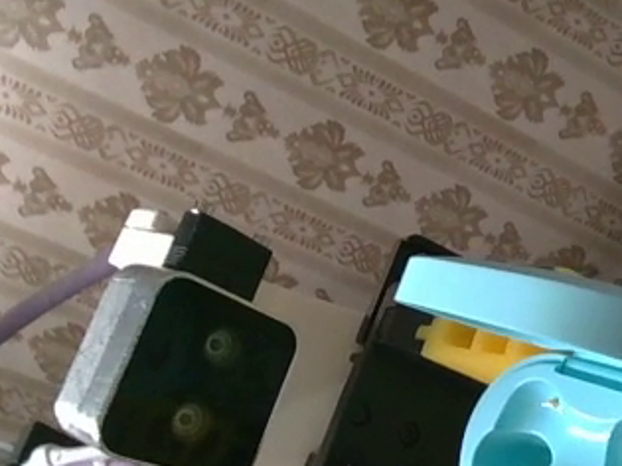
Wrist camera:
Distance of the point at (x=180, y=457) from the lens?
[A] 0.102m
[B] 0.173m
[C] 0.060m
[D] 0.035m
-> B
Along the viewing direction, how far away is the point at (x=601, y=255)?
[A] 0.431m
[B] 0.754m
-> B
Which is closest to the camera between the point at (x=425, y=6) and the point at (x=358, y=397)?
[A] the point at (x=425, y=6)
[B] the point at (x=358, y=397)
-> B
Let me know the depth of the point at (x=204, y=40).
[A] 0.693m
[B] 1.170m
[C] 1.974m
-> A
